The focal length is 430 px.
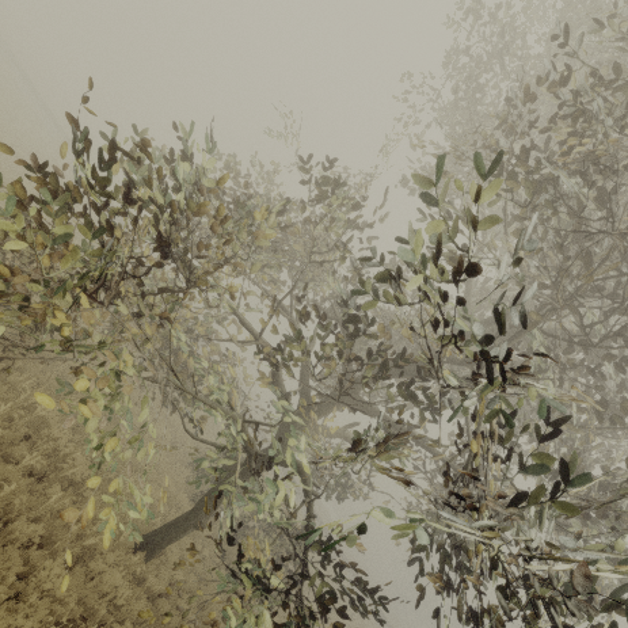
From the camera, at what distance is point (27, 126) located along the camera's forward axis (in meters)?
27.3

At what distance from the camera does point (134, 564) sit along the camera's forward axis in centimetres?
843

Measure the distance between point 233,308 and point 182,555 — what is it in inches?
298

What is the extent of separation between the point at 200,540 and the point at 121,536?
163 inches

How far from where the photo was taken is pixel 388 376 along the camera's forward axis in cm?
633

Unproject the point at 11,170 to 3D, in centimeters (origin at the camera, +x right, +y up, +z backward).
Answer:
(-1173, 546, -1934)

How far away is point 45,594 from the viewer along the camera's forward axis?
685 cm

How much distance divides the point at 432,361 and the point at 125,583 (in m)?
7.47

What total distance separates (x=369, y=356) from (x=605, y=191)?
362 cm

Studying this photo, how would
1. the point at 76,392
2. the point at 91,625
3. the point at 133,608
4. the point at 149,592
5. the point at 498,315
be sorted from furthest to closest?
the point at 76,392, the point at 149,592, the point at 133,608, the point at 91,625, the point at 498,315

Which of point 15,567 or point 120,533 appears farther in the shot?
point 120,533

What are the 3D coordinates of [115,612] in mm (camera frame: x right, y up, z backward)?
(-3452, -5295, -7538)

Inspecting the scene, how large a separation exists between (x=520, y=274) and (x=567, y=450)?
313 inches

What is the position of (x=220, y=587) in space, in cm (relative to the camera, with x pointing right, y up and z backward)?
(-116, -347, -527)

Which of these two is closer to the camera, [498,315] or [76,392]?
[498,315]

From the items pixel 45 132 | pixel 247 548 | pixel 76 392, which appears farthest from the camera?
pixel 45 132

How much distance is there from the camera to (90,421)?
460 centimetres

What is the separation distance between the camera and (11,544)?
22.8 ft

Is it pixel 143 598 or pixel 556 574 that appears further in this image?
pixel 143 598

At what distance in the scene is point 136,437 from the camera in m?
5.50

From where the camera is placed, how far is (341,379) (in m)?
6.50
